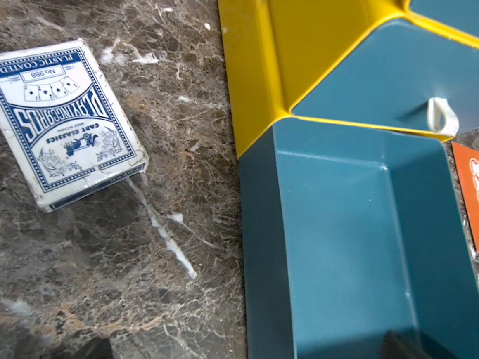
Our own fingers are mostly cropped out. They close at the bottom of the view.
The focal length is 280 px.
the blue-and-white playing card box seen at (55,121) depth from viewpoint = 16.9 cm
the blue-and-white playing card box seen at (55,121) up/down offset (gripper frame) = 4.7 cm up
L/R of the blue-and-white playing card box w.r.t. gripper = left
